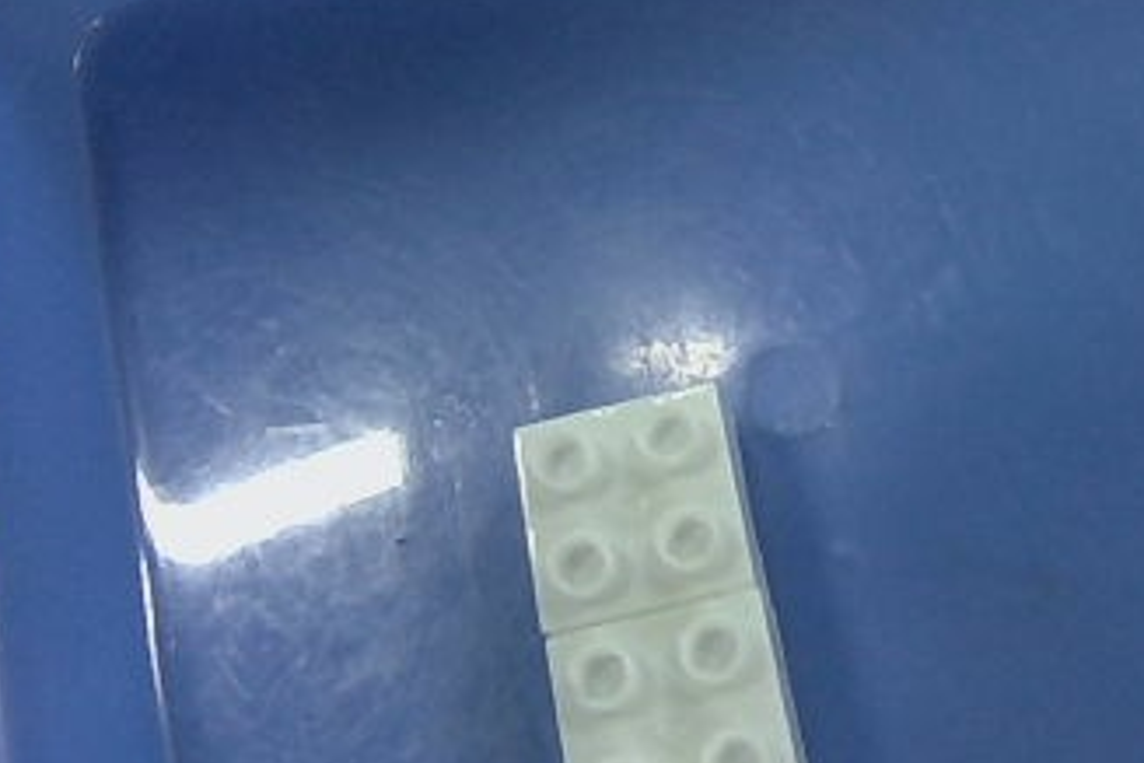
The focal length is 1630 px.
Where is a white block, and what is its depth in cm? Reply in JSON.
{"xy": [676, 729], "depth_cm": 22.6}
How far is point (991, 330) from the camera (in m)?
0.26
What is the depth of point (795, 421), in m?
0.26
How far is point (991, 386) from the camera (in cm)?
25.9
